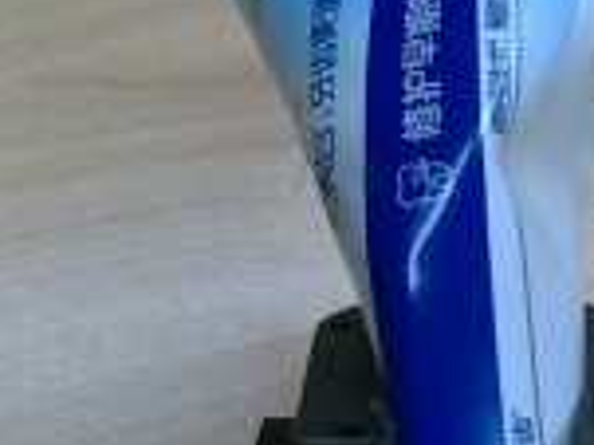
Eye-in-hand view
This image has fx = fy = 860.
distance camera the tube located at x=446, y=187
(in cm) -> 8.0
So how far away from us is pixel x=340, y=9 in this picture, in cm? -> 8.8
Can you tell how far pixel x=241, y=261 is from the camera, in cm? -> 18.4
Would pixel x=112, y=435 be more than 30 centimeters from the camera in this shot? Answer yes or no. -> no
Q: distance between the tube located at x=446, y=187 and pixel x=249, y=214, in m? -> 0.112
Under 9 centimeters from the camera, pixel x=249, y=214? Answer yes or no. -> no
